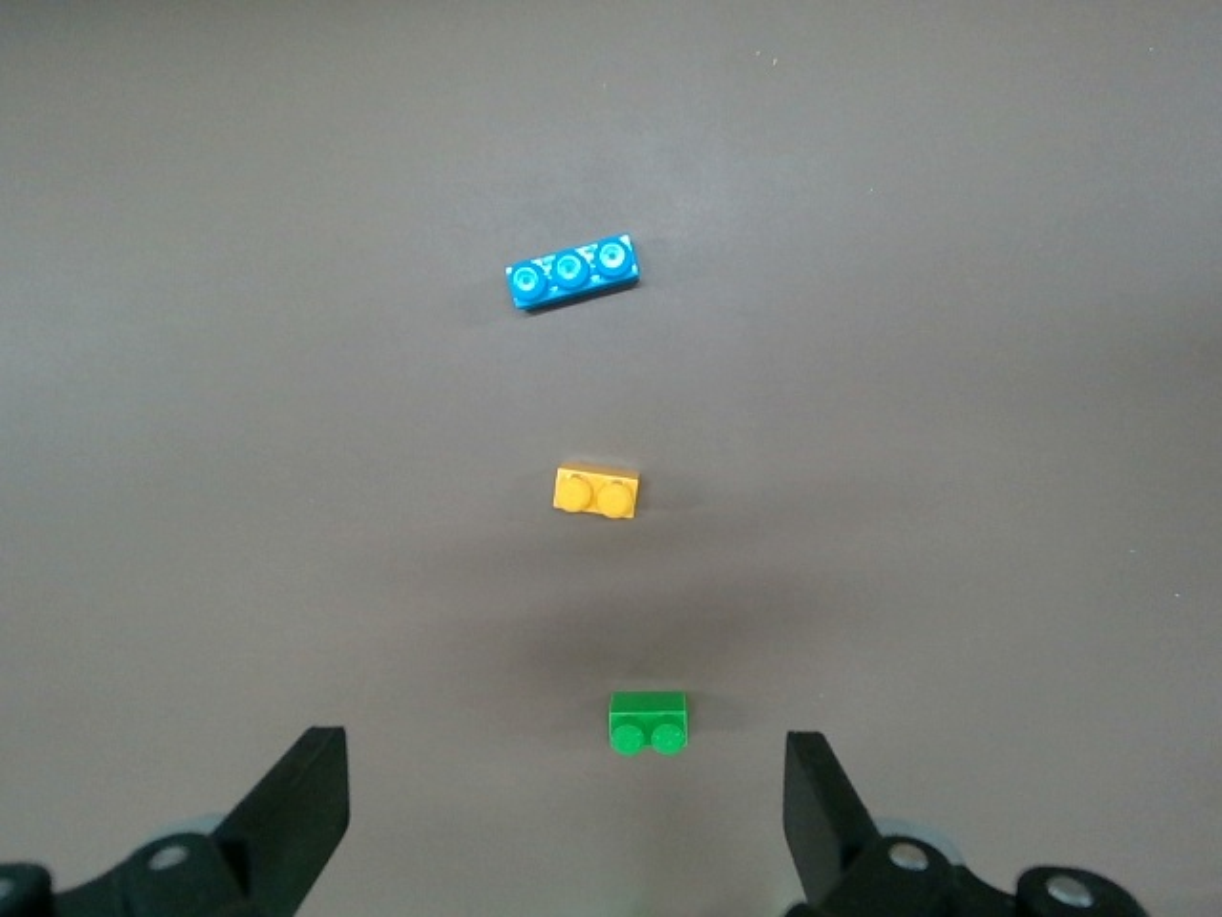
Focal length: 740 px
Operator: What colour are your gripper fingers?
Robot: Black
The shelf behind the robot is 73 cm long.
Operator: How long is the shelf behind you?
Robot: The shelf behind me is 73 cm long.
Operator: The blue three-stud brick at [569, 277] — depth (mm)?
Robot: approximately 534 mm
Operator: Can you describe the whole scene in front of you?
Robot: Three small toy bricks, one blue, one yellow and one green, are spread out in a rough line on a plain grey-brown surface. The blue one is farthest away and the green one is nearest to me. My two black gripper fingers show at the bottom corners of the view.
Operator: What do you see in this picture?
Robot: I see three colourful toy bricks lying apart on a plain grey-brown surface, with my black gripper fingers at the bottom edge.
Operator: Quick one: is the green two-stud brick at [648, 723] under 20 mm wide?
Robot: no
